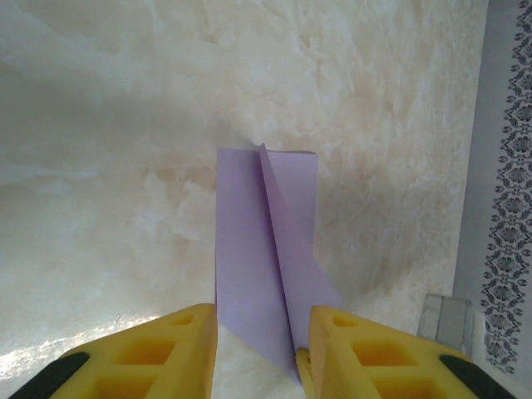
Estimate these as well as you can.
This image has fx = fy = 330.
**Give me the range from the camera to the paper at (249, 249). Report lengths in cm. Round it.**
21 cm

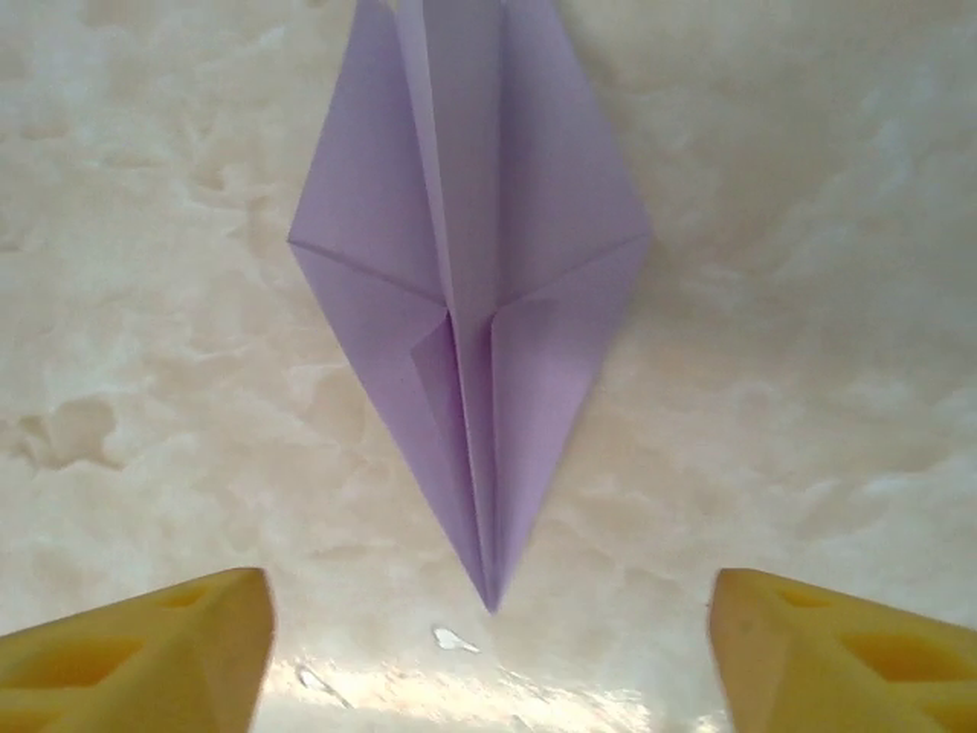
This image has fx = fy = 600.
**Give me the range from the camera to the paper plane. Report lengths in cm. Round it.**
21 cm

